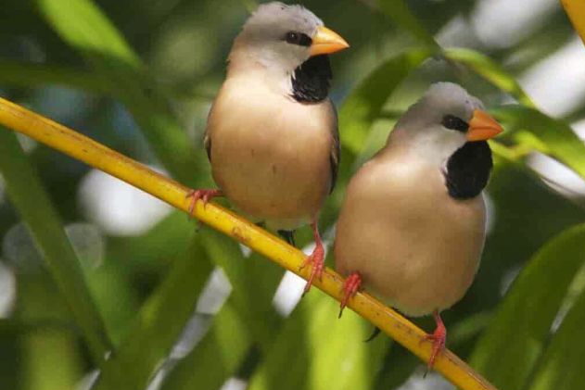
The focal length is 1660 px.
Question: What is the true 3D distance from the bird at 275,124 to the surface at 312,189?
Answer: In the real scene, the bird at 275,124 and the surface at 312,189 are separated by 0.023 meters, point to point.

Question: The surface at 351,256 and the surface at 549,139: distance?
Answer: distance from the surface at 351,256 to the surface at 549,139 is roughly 0.068 meters

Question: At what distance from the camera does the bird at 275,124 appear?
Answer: Relative to the camera, the bird at 275,124 sits at a depth of 0.476 meters.

